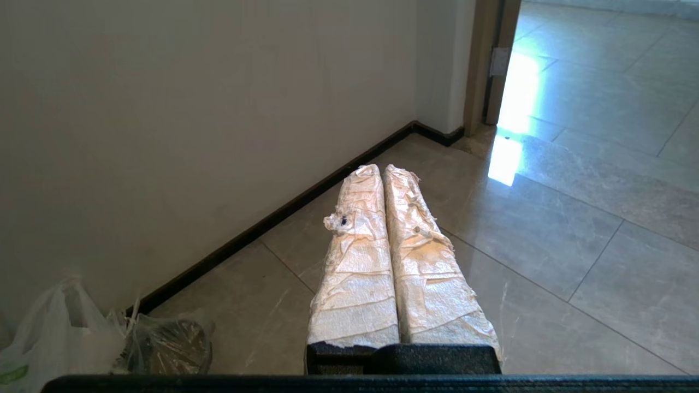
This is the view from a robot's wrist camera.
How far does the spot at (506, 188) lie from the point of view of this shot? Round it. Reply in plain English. From the viewpoint of this photo, the spot at (506, 188) is 115 centimetres away.
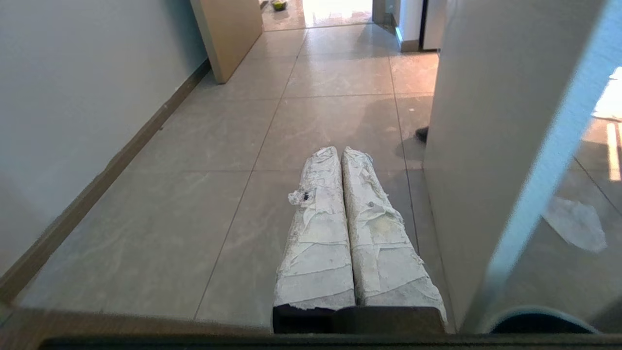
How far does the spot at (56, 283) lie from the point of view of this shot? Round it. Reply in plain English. From the viewpoint of this photo, the spot at (56, 283) is 97 centimetres away.
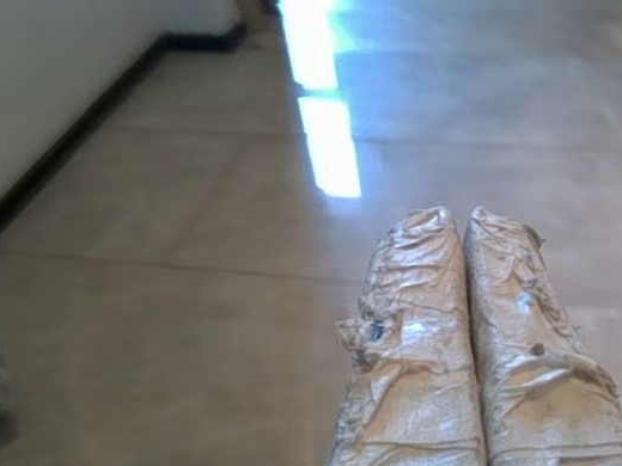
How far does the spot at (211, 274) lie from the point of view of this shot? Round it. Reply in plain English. From the viewpoint of this photo, the spot at (211, 274) is 128 centimetres away.
